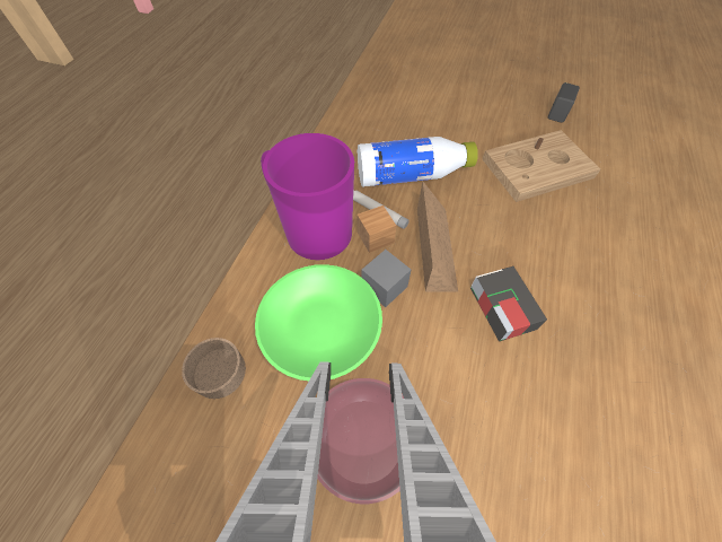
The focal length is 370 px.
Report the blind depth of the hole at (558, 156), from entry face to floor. 1cm.
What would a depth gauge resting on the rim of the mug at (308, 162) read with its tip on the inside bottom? 10cm.
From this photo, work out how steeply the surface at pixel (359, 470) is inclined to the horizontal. 0°.
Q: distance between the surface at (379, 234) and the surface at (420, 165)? 11cm.
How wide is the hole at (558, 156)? 3cm.
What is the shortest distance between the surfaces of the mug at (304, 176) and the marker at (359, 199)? 2cm.
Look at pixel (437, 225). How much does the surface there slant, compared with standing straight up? 36°.
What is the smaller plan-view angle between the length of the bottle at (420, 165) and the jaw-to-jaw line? 9°.
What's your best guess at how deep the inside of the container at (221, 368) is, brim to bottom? 2cm.
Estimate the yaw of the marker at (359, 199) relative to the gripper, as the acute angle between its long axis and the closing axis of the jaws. 37°.
